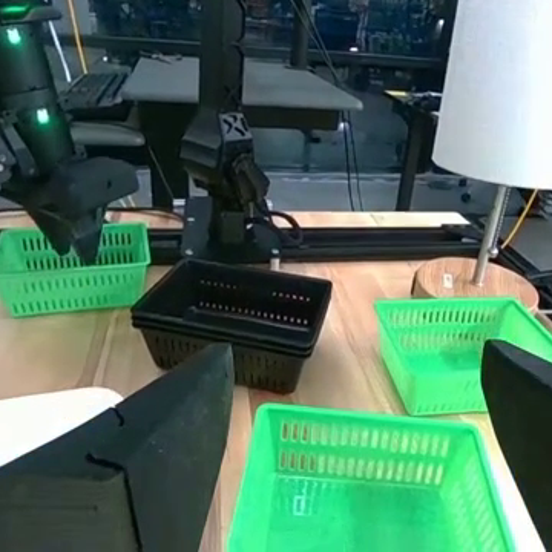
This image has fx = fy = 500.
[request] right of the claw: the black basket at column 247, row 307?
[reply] No
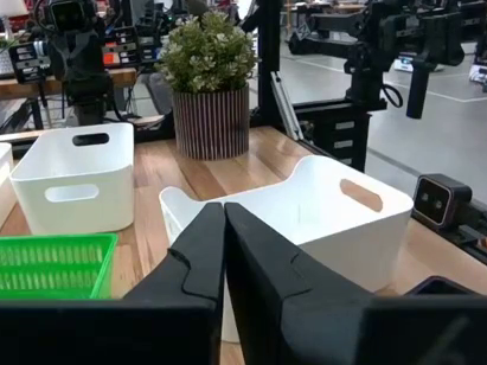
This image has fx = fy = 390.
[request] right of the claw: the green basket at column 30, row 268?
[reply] No
